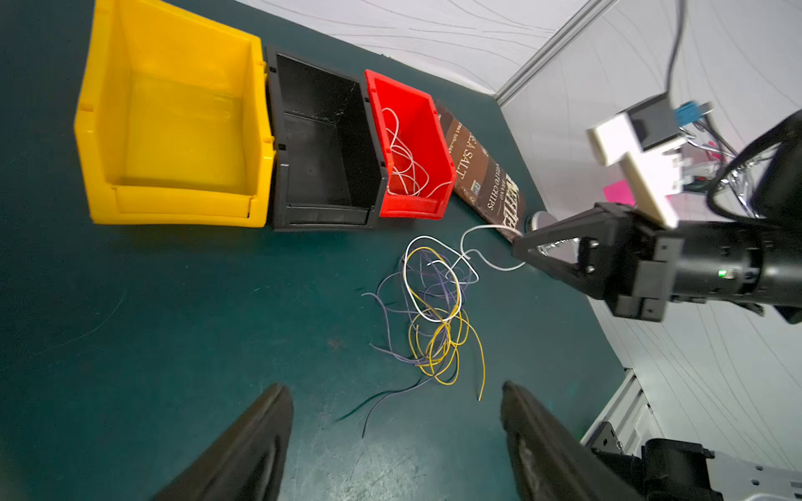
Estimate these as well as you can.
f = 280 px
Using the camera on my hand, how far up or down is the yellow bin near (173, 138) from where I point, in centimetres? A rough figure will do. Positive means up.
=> +5
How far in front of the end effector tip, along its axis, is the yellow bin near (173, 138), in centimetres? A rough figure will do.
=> 23
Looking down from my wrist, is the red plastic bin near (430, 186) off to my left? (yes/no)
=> no
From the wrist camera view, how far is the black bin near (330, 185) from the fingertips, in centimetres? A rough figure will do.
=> 31
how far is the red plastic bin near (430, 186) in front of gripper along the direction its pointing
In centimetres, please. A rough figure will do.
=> 36
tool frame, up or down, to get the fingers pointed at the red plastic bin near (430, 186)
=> down
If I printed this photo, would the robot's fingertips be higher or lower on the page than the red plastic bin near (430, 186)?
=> lower
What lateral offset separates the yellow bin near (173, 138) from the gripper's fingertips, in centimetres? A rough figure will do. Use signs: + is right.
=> -22
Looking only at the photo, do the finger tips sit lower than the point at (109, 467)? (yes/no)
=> no
